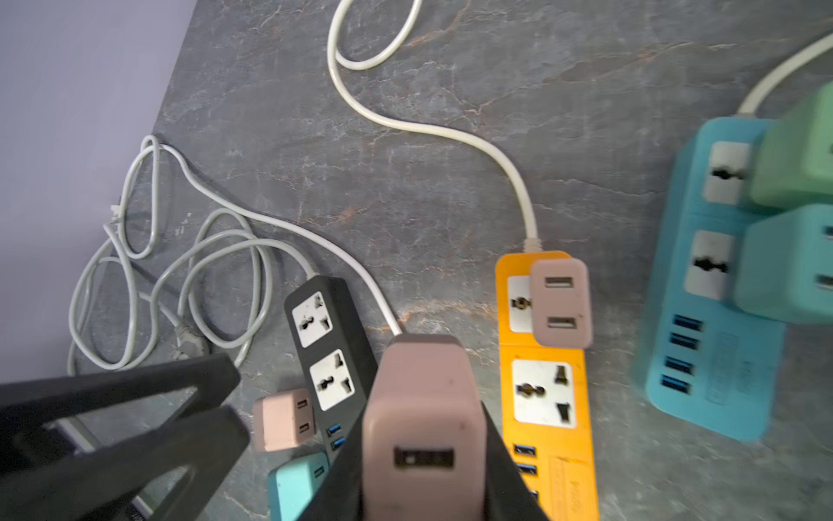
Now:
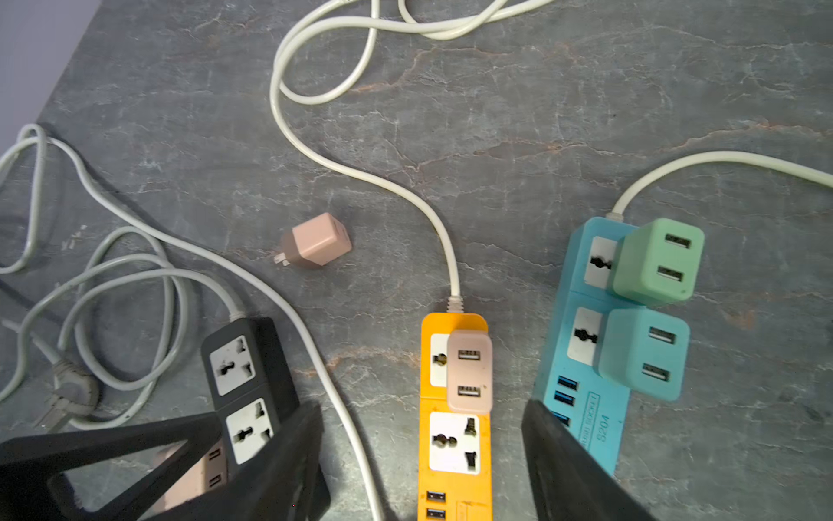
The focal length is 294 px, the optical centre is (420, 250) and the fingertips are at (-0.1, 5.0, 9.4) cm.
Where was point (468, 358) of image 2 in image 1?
[558, 286]
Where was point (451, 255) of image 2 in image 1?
[525, 196]
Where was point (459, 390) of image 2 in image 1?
[549, 322]
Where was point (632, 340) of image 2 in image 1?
[793, 249]
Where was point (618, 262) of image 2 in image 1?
[755, 165]
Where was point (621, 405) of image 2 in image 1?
[772, 347]
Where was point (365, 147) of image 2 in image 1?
[422, 99]
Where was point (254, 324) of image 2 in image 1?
[328, 282]
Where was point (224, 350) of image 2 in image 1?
[304, 306]
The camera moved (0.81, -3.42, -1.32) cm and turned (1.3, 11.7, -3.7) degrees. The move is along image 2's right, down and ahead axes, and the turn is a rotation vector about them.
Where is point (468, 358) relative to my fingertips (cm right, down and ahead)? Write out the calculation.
Same point in image 1: (558, 286)
Lens distortion: small, but non-square pixels can throw off triangulation
Depth ≈ 16.8 cm
Right of the camera ≈ 2.8 cm
Down from the camera ≈ 5.7 cm
From the fingertips = (right, down, depth) - fingertips = (2.8, 5.7, 16.8) - (-0.1, 5.0, 9.4) = (2.9, 0.7, 7.4) cm
Between the fingers? no
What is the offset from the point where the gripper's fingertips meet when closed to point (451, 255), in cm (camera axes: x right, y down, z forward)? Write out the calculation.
Same point in image 1: (525, 196)
Lens distortion: small
Corrected for the turn = (525, 196) rotated by (-1.3, -11.7, 3.7) degrees = (464, 210)
Disparity in y = 210 - 255 = -45 px
Pixels from centre = 210 - 250 = -40 px
Depth = (focal length * move down - pixels from centre * move ahead) / disparity = (294 * (-3.42) - (-40) * (-1.32)) / (-45) = (-1005.48 - 52.8) / (-45) = -1058.28 / (-45) = 23.5 cm
Right of the camera = (x - centre x) * depth / focal length = (451 - 420) * 23.5 / 294 = 2.5 cm
Down from the camera = (y - centre y) * depth / focal length = (255 - 250) * 23.5 / 294 = 0.4 cm
From the fingertips = (right, down, depth) - fingertips = (2.5, 0.4, 23.5) - (-0.1, 5.0, 9.4) = (2.6, -4.6, 14.1) cm
Between the fingers? no
